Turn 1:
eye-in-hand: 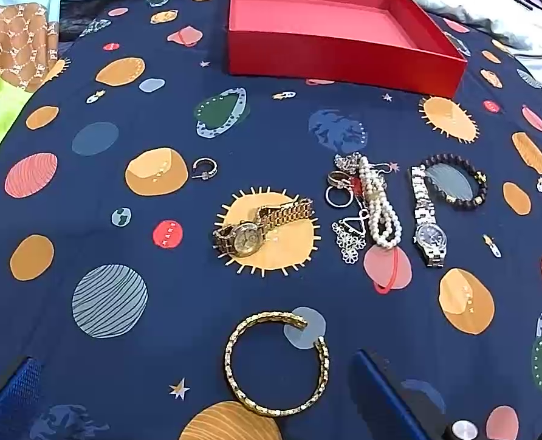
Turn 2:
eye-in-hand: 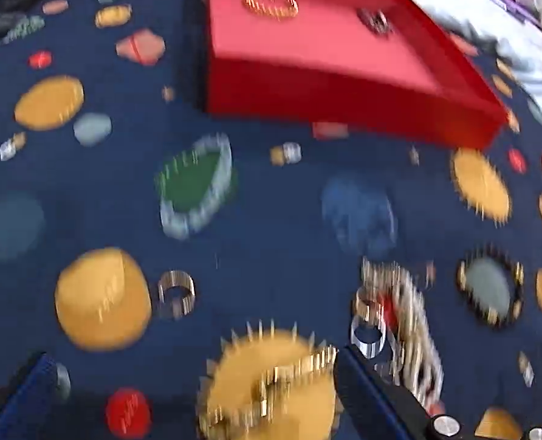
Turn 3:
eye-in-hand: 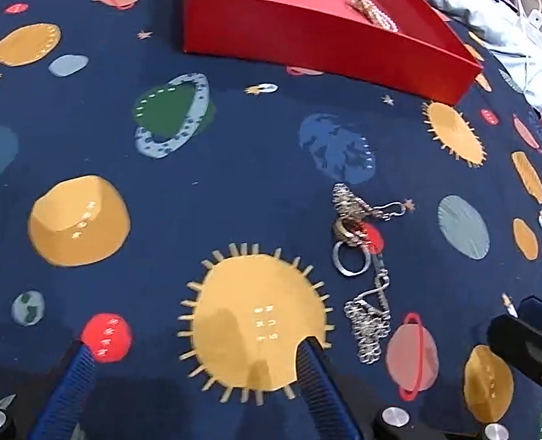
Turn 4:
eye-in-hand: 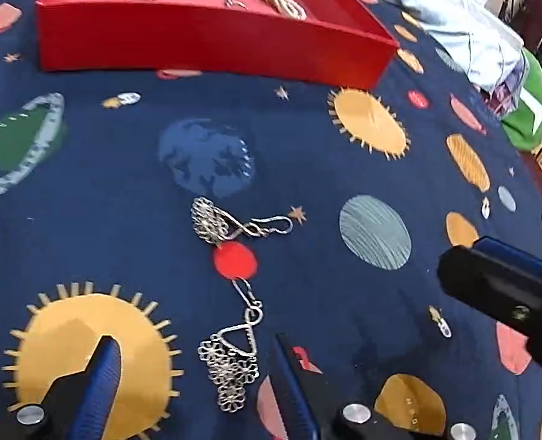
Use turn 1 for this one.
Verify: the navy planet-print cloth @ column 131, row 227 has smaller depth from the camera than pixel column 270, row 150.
yes

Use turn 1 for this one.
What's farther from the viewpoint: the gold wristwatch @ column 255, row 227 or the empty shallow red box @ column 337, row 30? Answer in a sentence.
The empty shallow red box is the more distant one.

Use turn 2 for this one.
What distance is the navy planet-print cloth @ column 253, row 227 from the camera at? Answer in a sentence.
It's about 203 millimeters away.

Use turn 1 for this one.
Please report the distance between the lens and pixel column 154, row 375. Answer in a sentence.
It's about 183 millimeters away.

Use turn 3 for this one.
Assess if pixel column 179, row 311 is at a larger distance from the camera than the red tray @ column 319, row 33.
no

